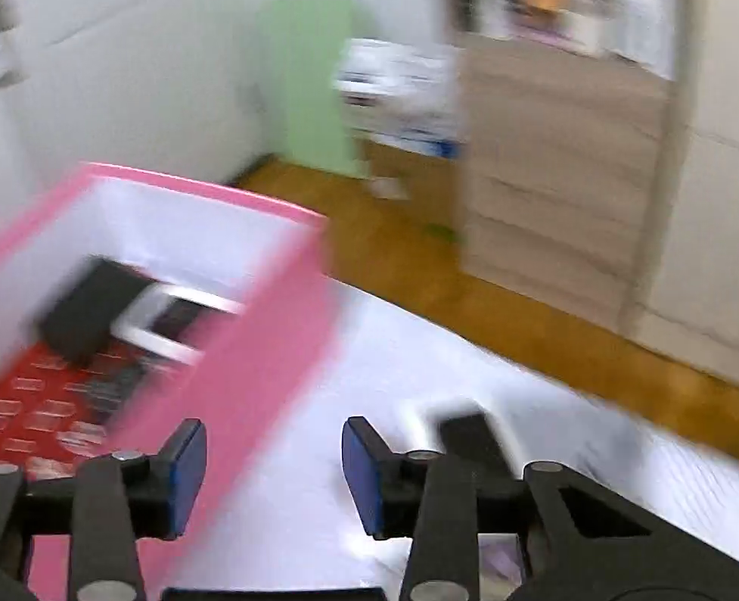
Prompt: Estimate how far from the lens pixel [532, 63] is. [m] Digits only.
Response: 0.98

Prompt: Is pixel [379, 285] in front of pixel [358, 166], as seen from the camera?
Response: yes

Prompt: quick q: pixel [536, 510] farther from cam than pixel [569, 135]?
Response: no

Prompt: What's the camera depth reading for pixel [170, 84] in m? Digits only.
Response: 1.49

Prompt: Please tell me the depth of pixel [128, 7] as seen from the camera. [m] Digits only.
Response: 1.29

